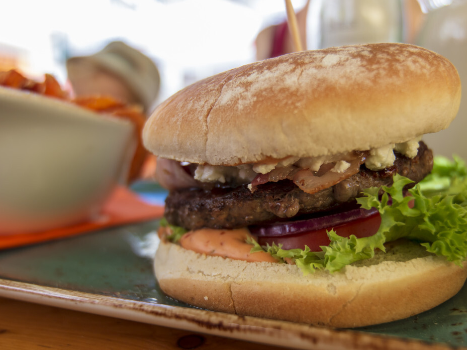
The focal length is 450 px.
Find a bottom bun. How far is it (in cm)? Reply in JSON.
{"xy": [316, 290], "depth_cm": 14.9}
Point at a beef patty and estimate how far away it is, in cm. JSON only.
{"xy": [281, 197], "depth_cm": 17.0}
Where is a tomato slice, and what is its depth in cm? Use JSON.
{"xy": [322, 235], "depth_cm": 16.8}
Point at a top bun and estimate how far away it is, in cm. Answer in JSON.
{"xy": [307, 105], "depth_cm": 14.5}
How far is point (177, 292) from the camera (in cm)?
17.8
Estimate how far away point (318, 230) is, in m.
0.168
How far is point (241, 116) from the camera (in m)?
0.154
